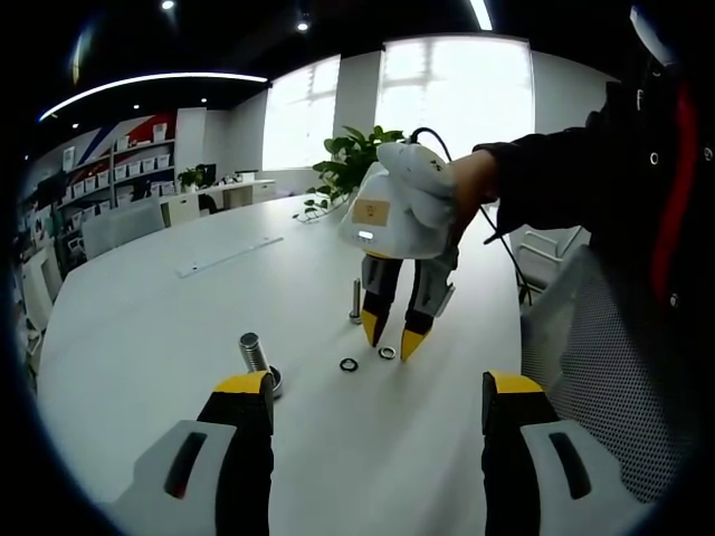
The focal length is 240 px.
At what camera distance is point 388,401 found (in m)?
0.198

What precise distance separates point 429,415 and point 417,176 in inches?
7.63

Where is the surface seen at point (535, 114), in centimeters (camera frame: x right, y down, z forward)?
(161.8, -157.4, 151.7)

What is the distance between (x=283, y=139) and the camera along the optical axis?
3370 millimetres

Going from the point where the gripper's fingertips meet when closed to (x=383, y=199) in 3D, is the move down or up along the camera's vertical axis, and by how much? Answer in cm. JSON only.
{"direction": "up", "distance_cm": 10.3}

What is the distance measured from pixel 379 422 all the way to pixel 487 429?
0.125m

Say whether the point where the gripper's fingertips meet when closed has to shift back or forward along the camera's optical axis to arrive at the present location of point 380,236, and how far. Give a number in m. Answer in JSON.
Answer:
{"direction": "forward", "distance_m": 0.025}

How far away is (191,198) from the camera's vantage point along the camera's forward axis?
209.0cm

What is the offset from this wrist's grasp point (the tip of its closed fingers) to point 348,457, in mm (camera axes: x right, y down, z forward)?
(-22, 85, 28)

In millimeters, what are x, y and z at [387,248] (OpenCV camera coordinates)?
(9, -15, 141)

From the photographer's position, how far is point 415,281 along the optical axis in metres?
0.209

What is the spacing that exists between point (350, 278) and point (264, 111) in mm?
4728

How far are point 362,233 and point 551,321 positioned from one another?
0.293 metres

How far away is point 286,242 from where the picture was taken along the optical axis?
22.71 inches

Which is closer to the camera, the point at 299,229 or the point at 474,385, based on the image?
the point at 474,385

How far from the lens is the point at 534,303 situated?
317 mm

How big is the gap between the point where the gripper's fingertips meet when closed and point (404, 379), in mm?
122

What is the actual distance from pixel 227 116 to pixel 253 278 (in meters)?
6.131

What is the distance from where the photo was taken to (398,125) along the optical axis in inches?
93.67

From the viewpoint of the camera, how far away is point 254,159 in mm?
3861

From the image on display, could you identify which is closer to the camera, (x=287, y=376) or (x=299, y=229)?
(x=287, y=376)

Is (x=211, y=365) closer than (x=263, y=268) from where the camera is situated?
Yes

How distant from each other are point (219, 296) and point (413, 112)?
108.92 inches

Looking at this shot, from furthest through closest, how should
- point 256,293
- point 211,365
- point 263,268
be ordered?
1. point 263,268
2. point 256,293
3. point 211,365

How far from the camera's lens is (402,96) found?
2201 millimetres

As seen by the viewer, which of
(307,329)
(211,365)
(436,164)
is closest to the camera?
(436,164)

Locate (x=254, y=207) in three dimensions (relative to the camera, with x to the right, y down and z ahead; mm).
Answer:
(-585, -330, 1040)
